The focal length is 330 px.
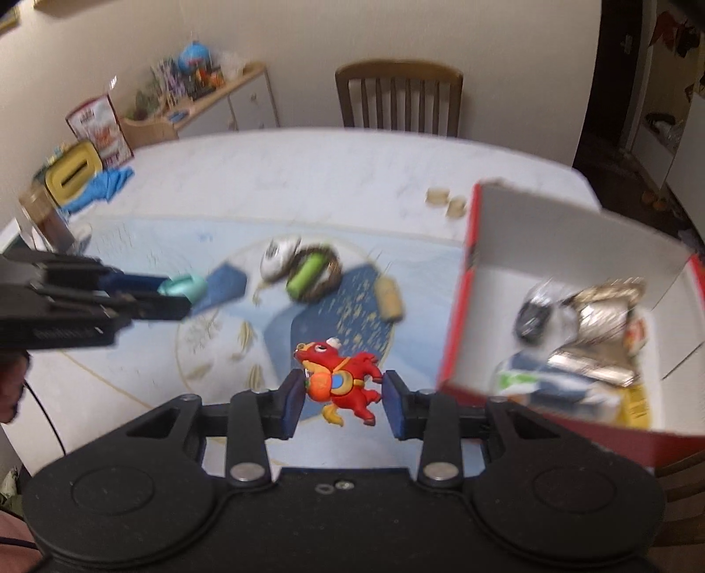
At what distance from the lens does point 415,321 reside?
32.9cm

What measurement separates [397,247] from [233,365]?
23.4 centimetres

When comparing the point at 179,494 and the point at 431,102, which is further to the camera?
the point at 431,102

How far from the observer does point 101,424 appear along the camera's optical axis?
0.28m

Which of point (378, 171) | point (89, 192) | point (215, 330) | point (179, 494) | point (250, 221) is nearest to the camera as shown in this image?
point (179, 494)

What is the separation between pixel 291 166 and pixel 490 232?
0.38 m

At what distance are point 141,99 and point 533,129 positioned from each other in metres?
1.46

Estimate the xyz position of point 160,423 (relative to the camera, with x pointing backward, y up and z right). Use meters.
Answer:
(-0.076, -0.034, -0.051)

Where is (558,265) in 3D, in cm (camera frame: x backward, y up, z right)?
(-31.4, 4.1, 24.0)

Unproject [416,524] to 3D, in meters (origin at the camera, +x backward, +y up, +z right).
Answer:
(-0.044, -0.036, 0.011)

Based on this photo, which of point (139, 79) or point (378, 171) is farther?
point (139, 79)

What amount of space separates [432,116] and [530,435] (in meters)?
1.26

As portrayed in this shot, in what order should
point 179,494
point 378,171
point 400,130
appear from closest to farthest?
point 179,494 → point 378,171 → point 400,130

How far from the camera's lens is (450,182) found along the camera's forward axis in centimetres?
46.8

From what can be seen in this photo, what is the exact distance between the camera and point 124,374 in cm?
32.3

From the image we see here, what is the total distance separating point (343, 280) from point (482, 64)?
109.2cm

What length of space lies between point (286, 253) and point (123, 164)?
0.77 meters

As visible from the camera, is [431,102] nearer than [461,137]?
Yes

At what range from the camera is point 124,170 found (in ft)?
2.11

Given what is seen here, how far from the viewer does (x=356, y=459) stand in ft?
0.83

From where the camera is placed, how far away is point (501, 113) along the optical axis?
1.01 meters

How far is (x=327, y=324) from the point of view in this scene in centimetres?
33.9

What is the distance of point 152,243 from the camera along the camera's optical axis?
0.47 meters
